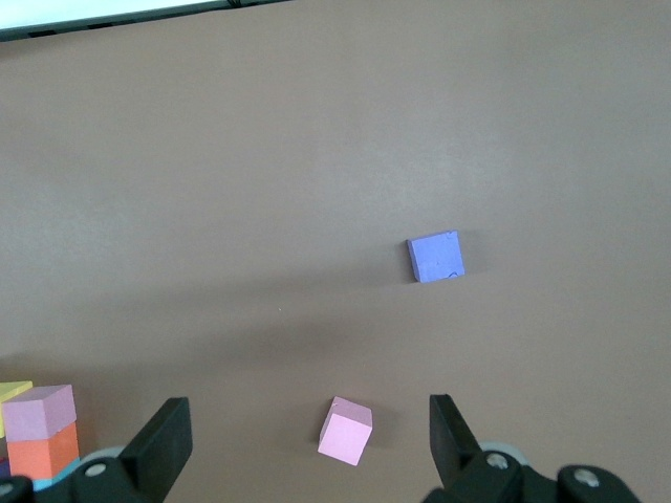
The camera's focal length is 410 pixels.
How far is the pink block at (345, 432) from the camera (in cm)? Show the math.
True span ≈ 7.7 cm
Edges: (336, 458), (356, 405)
Apparent span = sqrt((356 - 336)^2 + (458 - 405)^2) = 57 px
Depth = focal length * true span / apparent span = 410 * 7.7 / 57 = 55.4 cm
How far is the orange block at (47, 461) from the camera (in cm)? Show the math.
True span ≈ 5.8 cm
Edges: (40, 440), (52, 477)
Apparent span = sqrt((52 - 40)^2 + (477 - 440)^2) = 39 px
Depth = focal length * true span / apparent span = 410 * 5.8 / 39 = 61.0 cm
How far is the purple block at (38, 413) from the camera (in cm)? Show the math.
True span ≈ 8.1 cm
Edges: (35, 388), (43, 439)
Apparent span = sqrt((43 - 35)^2 + (439 - 388)^2) = 52 px
Depth = focal length * true span / apparent span = 410 * 8.1 / 52 = 63.9 cm
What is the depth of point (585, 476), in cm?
9.5
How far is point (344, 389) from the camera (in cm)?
61.8
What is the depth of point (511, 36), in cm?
57.1
